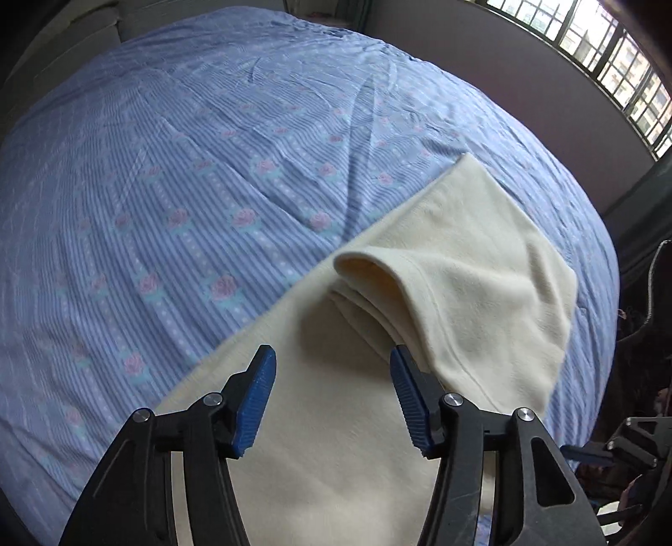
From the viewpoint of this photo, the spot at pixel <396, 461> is 15.0 cm away.
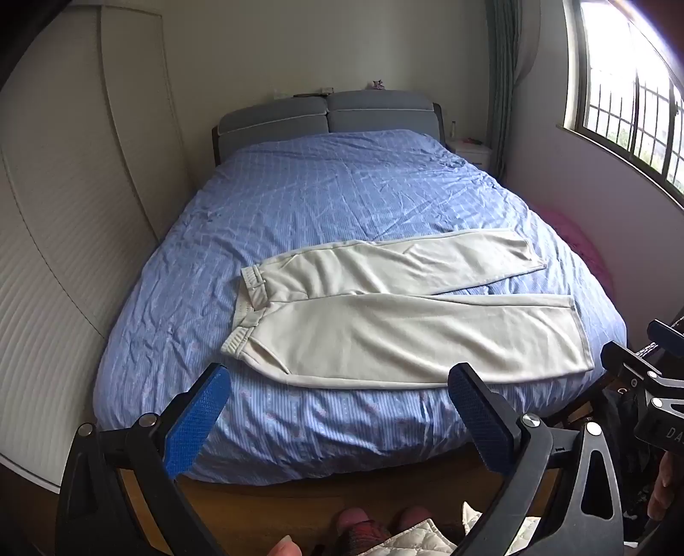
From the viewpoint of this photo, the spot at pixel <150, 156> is 145.9 cm away.
